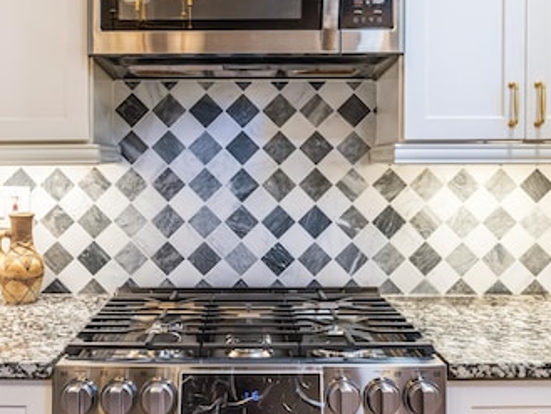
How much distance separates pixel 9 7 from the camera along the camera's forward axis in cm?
162

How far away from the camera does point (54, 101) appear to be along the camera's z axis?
1.65 meters

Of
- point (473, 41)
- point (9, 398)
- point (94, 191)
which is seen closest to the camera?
point (9, 398)

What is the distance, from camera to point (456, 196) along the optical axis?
2065mm

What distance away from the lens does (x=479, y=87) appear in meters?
1.70

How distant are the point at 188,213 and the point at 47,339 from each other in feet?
2.08

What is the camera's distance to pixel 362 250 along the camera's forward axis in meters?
2.07

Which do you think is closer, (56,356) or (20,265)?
(56,356)

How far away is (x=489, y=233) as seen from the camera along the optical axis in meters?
2.08

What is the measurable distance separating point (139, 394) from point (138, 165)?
839 mm

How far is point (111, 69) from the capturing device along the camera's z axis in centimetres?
183

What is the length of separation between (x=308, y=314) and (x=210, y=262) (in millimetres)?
413

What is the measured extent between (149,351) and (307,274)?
2.42 feet

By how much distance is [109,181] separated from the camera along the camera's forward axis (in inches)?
79.5

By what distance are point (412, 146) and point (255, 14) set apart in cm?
53

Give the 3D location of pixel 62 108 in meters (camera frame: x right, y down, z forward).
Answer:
(-0.54, -0.25, 1.65)

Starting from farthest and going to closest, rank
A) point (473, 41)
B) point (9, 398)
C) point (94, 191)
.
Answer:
point (94, 191)
point (473, 41)
point (9, 398)

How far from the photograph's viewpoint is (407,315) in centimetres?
183

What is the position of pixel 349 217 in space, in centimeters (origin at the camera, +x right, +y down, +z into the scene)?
(23, 3, 207)

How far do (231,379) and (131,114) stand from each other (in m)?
0.96

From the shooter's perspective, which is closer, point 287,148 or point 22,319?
point 22,319

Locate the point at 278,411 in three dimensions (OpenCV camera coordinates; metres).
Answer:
(0.00, 0.42, 1.40)

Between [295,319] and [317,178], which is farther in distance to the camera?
[317,178]
